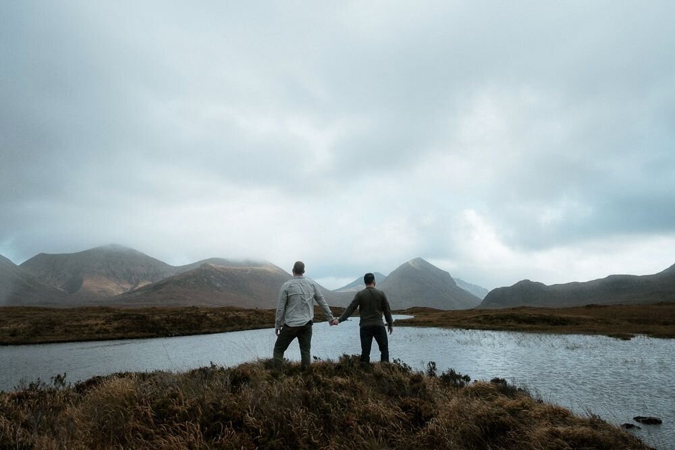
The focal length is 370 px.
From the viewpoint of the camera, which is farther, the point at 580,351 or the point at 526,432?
the point at 580,351

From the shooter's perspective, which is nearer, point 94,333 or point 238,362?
point 238,362

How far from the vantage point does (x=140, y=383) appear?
9867 millimetres

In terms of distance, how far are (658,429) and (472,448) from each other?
513 centimetres

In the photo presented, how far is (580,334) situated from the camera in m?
34.0

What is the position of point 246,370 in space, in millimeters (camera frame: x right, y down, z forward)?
(-2829, 4543, 11609)

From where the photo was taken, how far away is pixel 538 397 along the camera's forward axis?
36.1ft

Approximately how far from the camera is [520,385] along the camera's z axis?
12805mm

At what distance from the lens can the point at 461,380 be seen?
1247 cm

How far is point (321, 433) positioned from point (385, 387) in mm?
3643

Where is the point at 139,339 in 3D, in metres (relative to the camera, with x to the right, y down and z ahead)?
(-23.93, 13.78, 45.00)

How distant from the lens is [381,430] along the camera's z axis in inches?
277

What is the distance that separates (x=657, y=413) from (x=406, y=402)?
22.1ft

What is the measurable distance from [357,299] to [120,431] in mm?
7544

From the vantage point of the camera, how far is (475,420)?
24.5ft

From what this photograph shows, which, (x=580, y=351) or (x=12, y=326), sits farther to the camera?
(x=12, y=326)

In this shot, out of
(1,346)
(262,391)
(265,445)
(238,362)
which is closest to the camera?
(265,445)

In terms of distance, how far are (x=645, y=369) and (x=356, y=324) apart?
185ft

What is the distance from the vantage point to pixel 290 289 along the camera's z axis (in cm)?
1119

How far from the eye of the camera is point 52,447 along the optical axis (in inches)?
242

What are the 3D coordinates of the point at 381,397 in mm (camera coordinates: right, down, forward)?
(1087, 4250, 9164)

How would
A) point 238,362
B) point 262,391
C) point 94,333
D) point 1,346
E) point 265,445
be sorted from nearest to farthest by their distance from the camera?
point 265,445 < point 262,391 < point 238,362 < point 1,346 < point 94,333

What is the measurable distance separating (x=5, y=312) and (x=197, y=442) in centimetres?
9402
